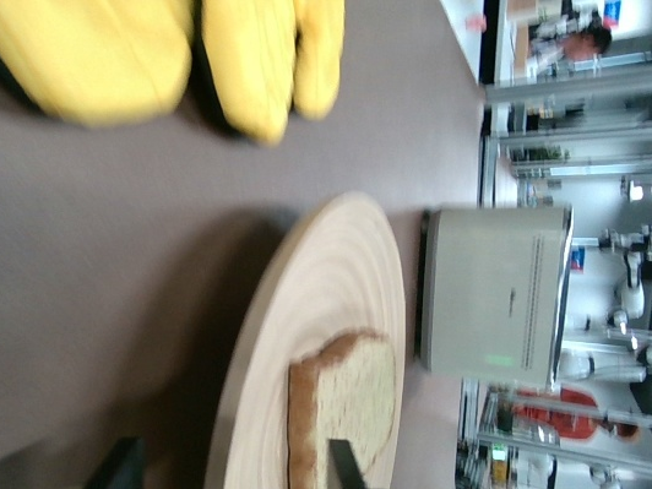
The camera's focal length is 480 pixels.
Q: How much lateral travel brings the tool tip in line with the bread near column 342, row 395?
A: The side-to-side move that centers the gripper on the bread near column 342, row 395 is 55 mm to the right.
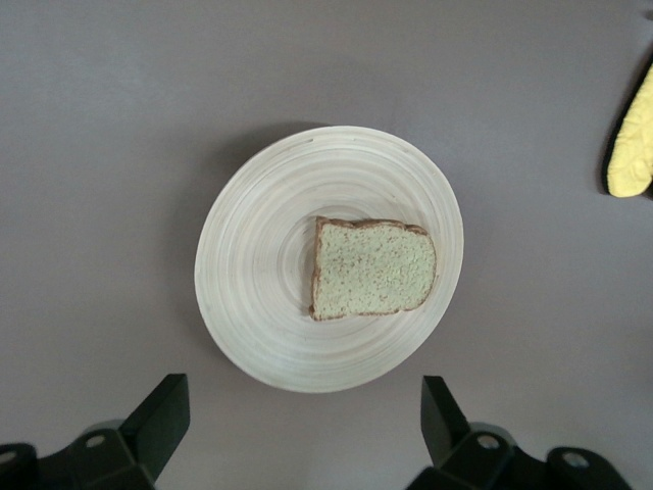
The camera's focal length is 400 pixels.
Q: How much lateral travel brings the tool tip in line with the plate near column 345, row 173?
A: The side-to-side move that centers the gripper on the plate near column 345, row 173 is 26 mm to the right.
